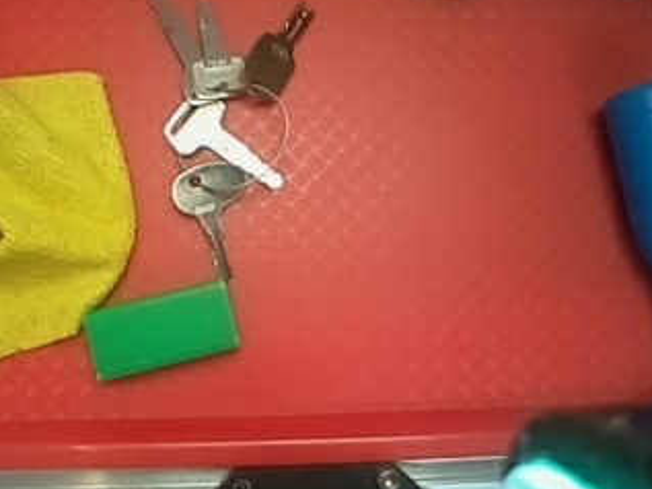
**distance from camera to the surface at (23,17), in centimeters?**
About 29.6 cm

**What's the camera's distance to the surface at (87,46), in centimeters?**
About 29.8 cm

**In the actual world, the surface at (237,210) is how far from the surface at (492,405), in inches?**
About 5.6 in

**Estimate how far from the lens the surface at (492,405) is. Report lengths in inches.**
About 11.9 in

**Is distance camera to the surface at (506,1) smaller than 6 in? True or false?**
False

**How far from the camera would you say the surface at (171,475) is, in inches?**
About 11.2 in

